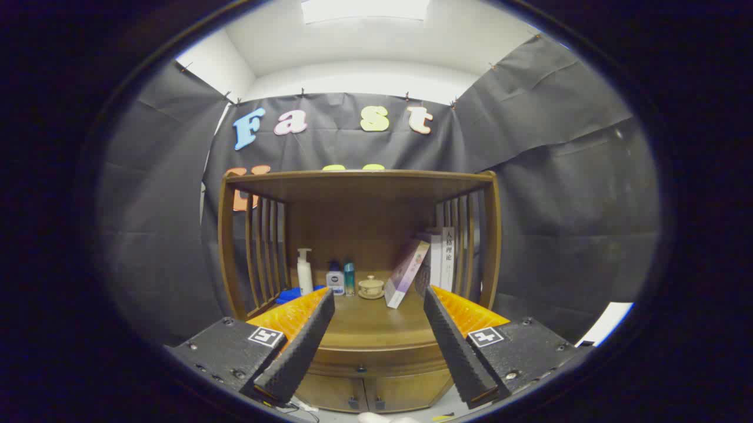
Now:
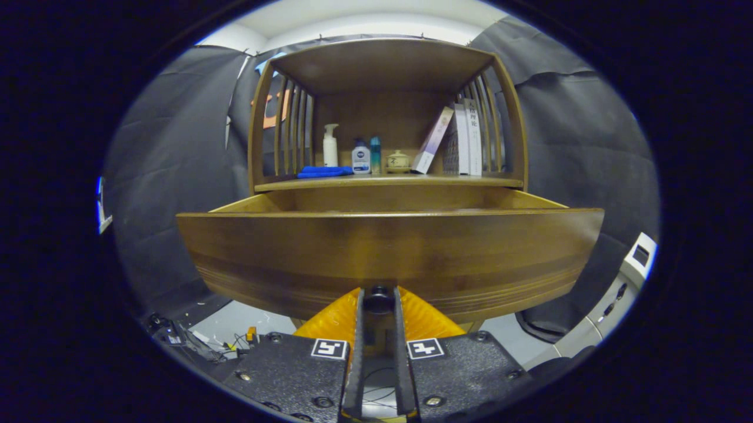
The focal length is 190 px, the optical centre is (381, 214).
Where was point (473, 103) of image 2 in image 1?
[452, 233]
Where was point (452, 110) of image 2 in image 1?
[427, 244]
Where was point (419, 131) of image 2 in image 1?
[394, 254]
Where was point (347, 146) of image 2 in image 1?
[322, 265]
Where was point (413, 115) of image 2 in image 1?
[388, 233]
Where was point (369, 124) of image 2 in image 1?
[342, 243]
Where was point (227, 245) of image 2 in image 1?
out of view
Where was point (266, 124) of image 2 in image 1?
[240, 205]
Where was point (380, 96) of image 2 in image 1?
[354, 209]
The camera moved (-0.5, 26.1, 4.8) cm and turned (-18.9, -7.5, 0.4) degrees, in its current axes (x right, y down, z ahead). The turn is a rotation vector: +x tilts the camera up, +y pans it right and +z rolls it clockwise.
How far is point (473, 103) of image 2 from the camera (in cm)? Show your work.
In image 1: (452, 233)
Lens distortion: too large to triangulate
Estimated depth ≈ 39.8 cm
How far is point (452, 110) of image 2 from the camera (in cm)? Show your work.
In image 1: (427, 244)
Lens distortion: too large to triangulate
Estimated depth ≈ 42.3 cm
